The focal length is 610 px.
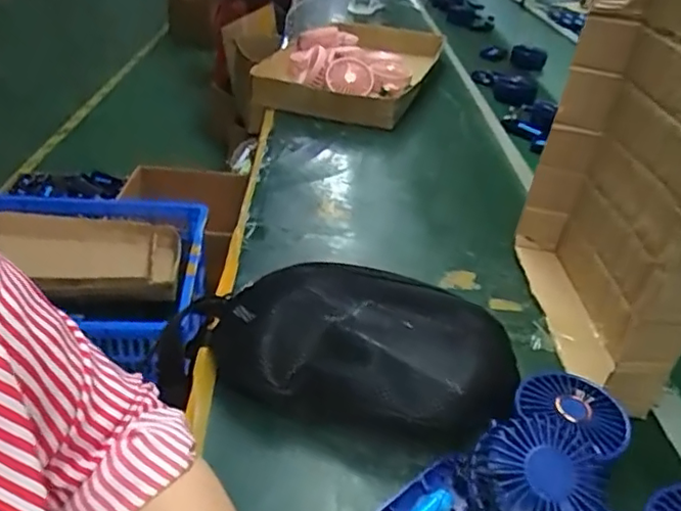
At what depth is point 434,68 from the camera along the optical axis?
48.19 inches

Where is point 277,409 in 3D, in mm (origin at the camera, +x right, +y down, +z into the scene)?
(-54, 132, 526)

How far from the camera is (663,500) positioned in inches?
16.54

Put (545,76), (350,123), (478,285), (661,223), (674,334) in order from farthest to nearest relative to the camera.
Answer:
(545,76)
(350,123)
(478,285)
(661,223)
(674,334)

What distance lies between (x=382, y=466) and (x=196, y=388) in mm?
174

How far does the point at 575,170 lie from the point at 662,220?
0.158m

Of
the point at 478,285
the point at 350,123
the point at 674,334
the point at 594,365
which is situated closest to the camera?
the point at 674,334

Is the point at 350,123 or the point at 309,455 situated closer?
the point at 309,455

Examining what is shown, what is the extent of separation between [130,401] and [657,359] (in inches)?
16.00

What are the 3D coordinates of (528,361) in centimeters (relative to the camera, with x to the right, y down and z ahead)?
(18.6, 10.5, 60.7)

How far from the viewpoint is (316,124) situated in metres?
1.043

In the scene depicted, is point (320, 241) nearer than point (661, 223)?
No

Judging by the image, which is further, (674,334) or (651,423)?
(651,423)

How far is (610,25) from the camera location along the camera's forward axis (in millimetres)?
618

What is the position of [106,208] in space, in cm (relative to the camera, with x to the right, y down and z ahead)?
(-52.9, -10.5, 138.8)

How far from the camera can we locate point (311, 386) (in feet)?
1.656

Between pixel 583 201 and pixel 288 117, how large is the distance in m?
0.560

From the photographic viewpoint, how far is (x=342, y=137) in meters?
1.002

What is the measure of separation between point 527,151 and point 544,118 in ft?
0.269

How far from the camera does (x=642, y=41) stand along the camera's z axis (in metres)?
0.588

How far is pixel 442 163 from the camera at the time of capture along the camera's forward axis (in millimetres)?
968

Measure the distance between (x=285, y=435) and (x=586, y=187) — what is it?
1.377 ft

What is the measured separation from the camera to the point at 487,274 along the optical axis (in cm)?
71.4
